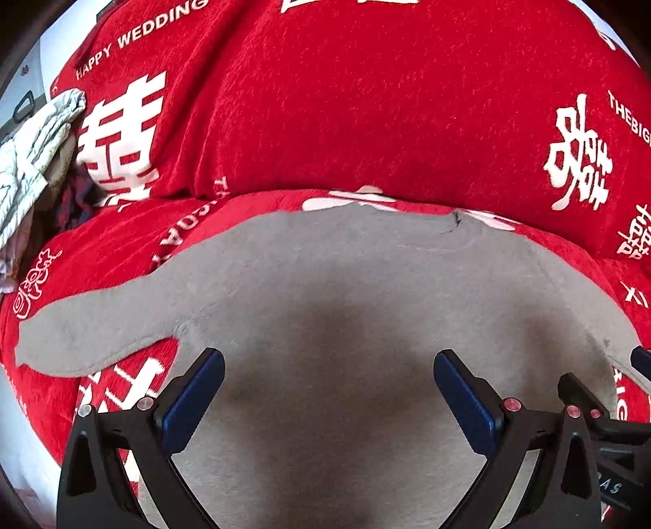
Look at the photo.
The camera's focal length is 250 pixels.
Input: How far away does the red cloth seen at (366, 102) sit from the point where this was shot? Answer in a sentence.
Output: From the lens, the red cloth seen at (366, 102) is about 24.6 cm away.
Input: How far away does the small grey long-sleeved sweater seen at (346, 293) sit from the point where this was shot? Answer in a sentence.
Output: From the lens, the small grey long-sleeved sweater seen at (346, 293) is about 20.5 cm away.
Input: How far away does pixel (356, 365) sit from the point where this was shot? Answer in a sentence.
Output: From the lens, pixel (356, 365) is about 16.2 cm away.
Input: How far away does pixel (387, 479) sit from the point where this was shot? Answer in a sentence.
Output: From the lens, pixel (387, 479) is about 11.0 cm away.
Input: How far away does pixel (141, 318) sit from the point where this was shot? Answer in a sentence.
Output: From the lens, pixel (141, 318) is about 18.9 cm away.
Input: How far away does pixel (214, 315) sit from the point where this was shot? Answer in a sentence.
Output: From the lens, pixel (214, 315) is about 18.4 cm away.
